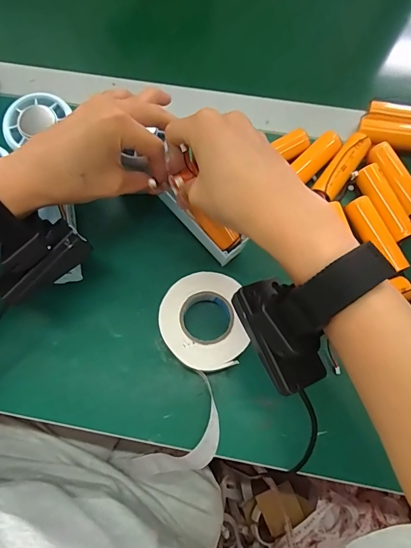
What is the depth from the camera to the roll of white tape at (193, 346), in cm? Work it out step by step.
Opposite edges: (203, 271), (203, 372)
True size across the view ~ 8.3 cm
Size in pixels = 372 - 271 = 101 px
Focal length ~ 380 px
Depth = focal length * true size / size in pixels = 380 * 8.3 / 101 = 31.2 cm
